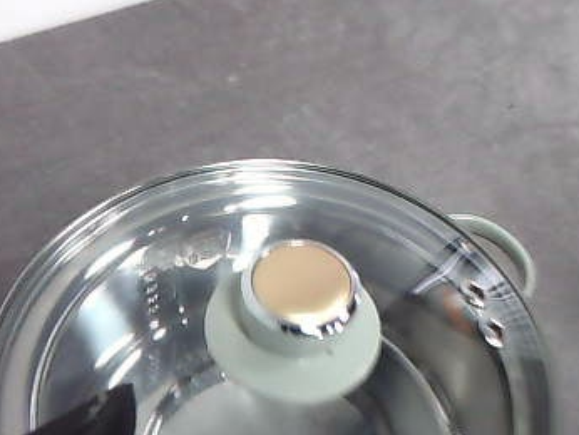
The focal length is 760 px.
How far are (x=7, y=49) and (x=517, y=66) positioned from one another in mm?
461

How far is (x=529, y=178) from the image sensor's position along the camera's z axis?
0.628m

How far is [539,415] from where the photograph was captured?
1.081 feet

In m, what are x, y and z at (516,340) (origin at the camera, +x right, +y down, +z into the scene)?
(0.110, 0.060, 0.359)

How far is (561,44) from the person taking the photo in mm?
772

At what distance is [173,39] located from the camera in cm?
70.3

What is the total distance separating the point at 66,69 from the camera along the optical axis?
660mm

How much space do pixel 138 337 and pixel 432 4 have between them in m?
0.555

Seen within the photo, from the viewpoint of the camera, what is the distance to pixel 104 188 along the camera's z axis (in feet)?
1.891

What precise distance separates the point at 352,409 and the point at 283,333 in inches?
6.79

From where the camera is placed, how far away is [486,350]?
36.7 cm

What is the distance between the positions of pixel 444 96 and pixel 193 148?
23.9cm

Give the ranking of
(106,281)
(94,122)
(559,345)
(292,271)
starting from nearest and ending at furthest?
(292,271), (106,281), (559,345), (94,122)

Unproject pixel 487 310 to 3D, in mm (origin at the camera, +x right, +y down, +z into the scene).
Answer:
(99, 47, 372)

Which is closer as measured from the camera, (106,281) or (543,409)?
(543,409)

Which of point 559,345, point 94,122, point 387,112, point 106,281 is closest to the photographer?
point 106,281

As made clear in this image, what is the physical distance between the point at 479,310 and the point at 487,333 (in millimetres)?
13

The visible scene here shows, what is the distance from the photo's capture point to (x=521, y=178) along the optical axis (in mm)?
627

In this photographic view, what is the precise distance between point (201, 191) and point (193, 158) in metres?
0.217

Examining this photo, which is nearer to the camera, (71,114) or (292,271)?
(292,271)

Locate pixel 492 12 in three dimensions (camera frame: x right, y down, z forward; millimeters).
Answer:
(216, -218, 801)

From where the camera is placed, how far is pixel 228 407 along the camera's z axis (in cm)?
41.9

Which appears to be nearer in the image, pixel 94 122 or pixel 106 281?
pixel 106 281
